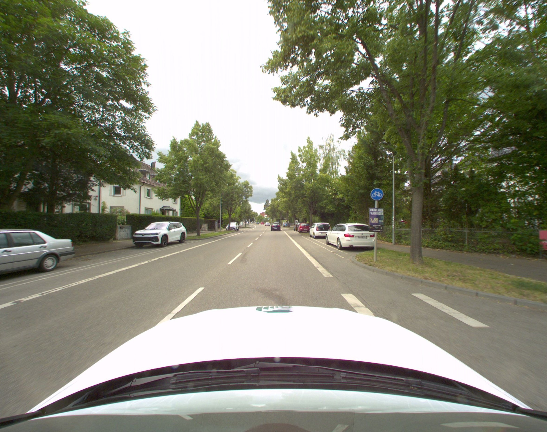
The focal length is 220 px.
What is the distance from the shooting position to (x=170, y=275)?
646 cm

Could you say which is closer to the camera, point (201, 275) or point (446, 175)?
point (201, 275)

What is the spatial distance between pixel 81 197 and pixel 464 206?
2205 cm

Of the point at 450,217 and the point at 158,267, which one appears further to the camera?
the point at 450,217

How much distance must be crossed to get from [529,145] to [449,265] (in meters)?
5.96

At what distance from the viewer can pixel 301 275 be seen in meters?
6.47

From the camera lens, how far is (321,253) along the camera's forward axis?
35.1 ft

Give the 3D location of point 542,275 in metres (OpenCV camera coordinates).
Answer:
(6.87, 1.51, 5.78)

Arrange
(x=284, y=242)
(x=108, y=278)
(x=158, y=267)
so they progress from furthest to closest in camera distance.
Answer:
(x=284, y=242)
(x=158, y=267)
(x=108, y=278)

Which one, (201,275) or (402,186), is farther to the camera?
(402,186)

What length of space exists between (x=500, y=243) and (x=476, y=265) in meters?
3.58

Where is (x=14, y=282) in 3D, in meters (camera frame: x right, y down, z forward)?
(-6.96, 1.76, 5.91)

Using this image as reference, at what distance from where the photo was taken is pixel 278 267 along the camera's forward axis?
24.9 feet

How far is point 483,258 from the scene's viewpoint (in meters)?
8.37

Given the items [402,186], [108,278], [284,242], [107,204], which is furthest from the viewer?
[107,204]

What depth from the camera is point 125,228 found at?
18200 mm

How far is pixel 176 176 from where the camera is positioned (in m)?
20.0

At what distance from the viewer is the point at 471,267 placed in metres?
6.59

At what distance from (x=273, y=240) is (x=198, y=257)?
906cm

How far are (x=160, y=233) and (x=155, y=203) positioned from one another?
22597 mm

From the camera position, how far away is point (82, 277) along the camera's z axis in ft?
21.1

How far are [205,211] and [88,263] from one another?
4375cm

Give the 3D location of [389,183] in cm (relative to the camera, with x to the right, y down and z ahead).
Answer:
(858, -235, 1681)
